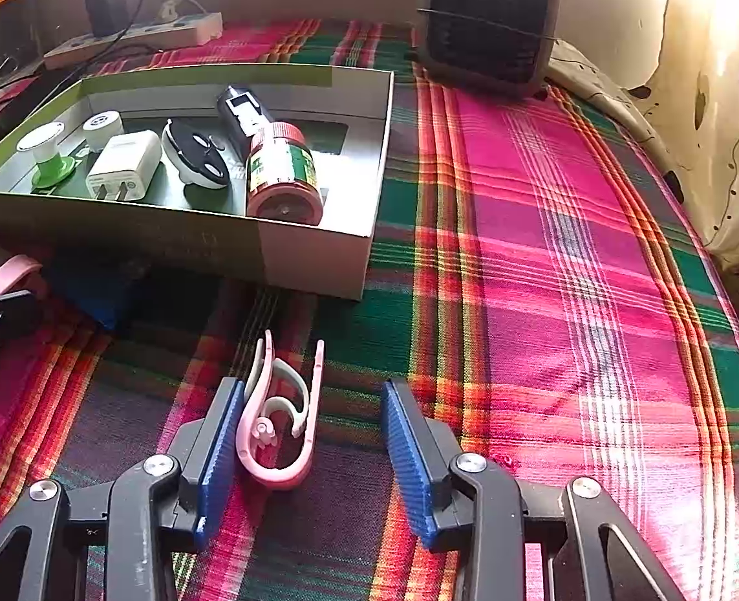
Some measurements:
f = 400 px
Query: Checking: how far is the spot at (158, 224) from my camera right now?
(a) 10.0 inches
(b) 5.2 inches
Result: (b)
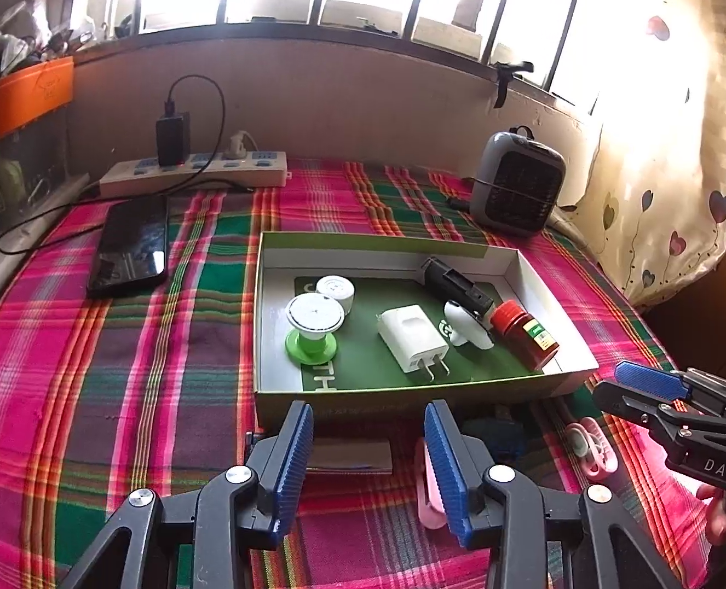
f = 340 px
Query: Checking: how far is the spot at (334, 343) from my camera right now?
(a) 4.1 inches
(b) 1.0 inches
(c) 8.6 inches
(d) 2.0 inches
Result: (c)
